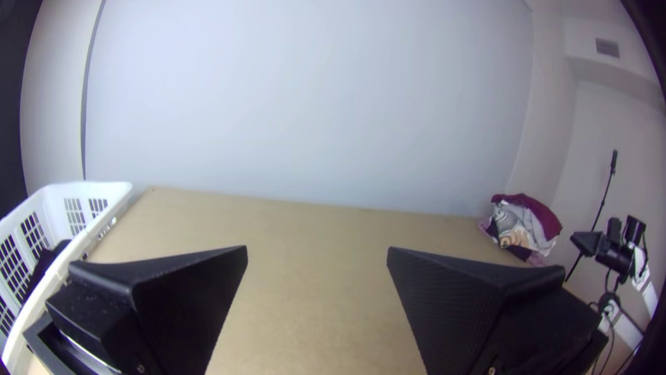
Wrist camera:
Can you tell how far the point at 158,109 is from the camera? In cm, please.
Depth: 55.7 cm.
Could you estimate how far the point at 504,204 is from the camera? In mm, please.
Around 633 mm.
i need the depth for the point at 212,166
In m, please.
Depth: 0.651 m.
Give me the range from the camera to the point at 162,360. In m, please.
0.042 m or so.
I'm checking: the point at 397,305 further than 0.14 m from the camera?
yep
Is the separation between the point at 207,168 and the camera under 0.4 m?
nope
